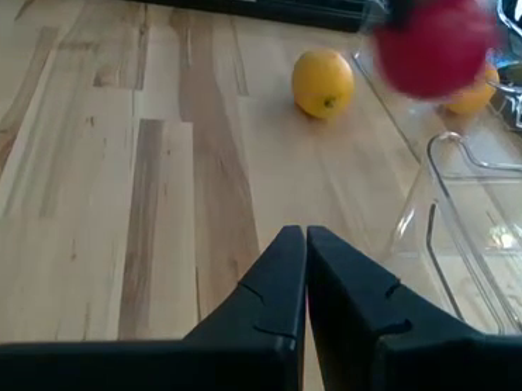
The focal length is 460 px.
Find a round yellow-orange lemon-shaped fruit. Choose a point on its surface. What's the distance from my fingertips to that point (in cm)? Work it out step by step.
Where the fingertips would meet: pixel (311, 245), depth ≈ 10.9 cm
Round yellow-orange lemon-shaped fruit: pixel (321, 75), depth ≈ 41.5 cm
Ahead = object depth - fingertip depth = 41.5 - 10.9 = 30.6 cm
Right of the fingertips ≈ 3.9 cm
Down from the fingertips ≈ -10.2 cm
Distance = √(ahead² + right² + down²) = √(30.6² + 3.9² + (-10.2)²) = 32.5 cm
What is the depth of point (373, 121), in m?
0.47
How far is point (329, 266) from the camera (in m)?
0.08
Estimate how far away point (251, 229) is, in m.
0.33
